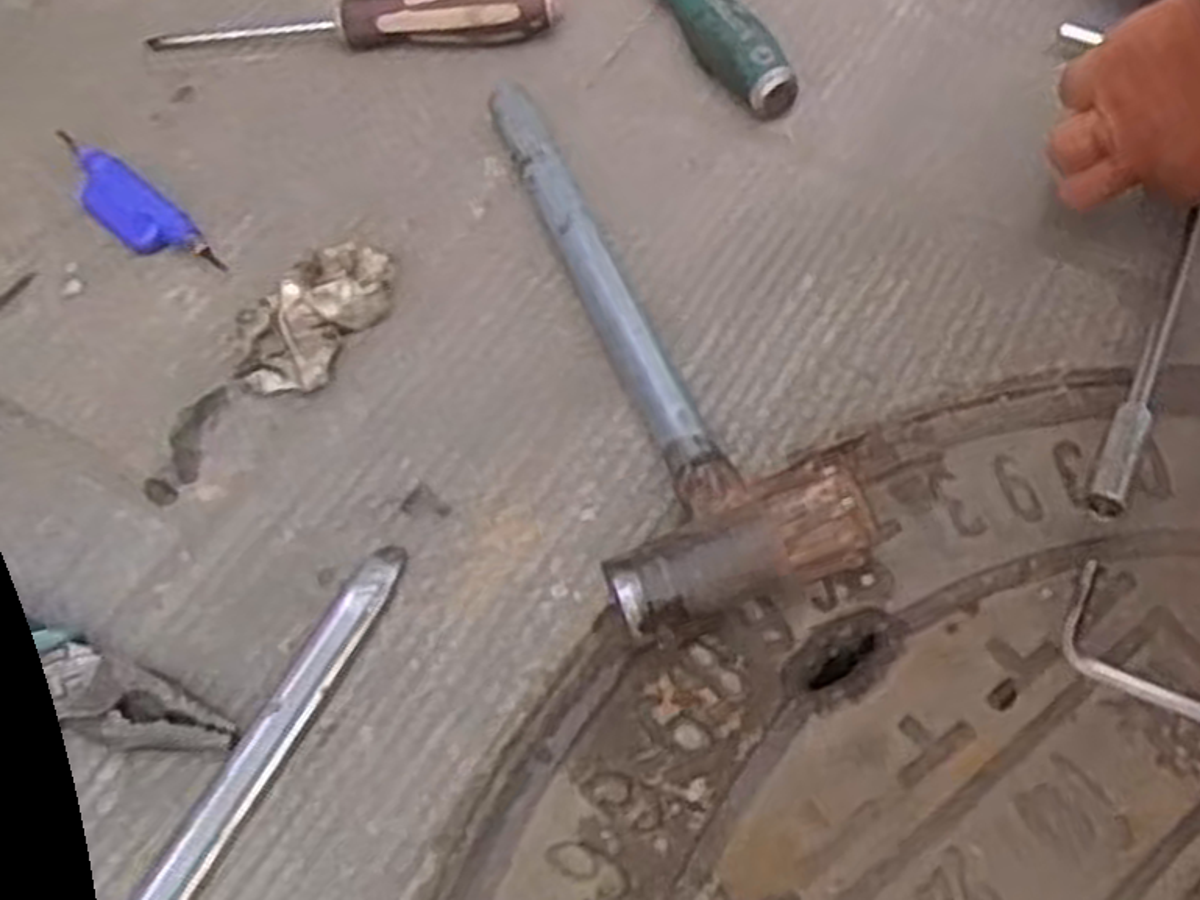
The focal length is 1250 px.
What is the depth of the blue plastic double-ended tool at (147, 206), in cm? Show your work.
Opposite edges: (57, 131), (223, 271)
Actual size across the line of sight ≈ 10.0 cm
Size in the image = sqrt((223 - 57)^2 + (271 - 131)^2) = 217 px
Distance = focal length * actual size / size in the image = 1250 * 10.0 / 217 = 57.6 cm
